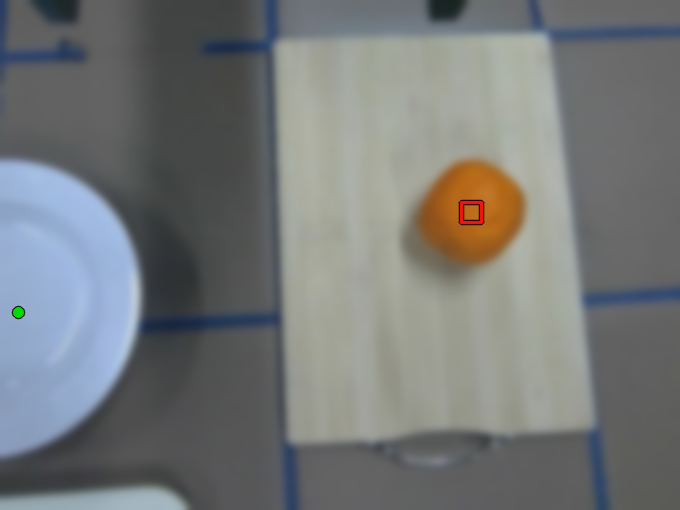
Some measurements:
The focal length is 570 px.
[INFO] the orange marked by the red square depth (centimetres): 41
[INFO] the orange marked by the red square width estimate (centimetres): 7
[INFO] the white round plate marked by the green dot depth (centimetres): 46
